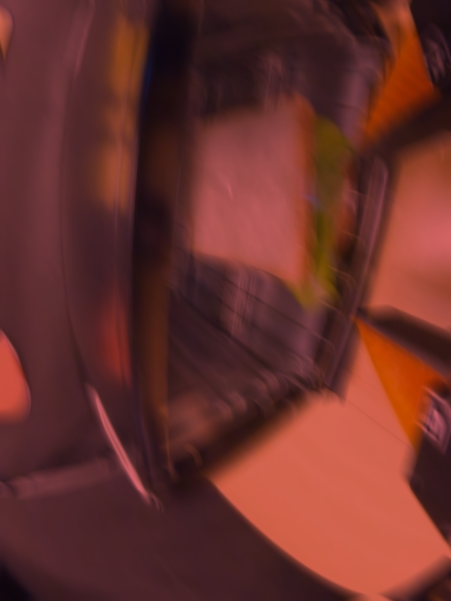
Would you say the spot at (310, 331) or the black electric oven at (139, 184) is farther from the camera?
The spot at (310, 331)
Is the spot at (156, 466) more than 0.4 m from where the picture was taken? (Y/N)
N
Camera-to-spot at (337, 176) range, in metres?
0.172 m
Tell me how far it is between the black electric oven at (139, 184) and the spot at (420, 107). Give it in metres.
0.109 m
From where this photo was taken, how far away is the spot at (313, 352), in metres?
0.240 m
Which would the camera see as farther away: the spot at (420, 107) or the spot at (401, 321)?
The spot at (401, 321)
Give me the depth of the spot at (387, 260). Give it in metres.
0.201 m
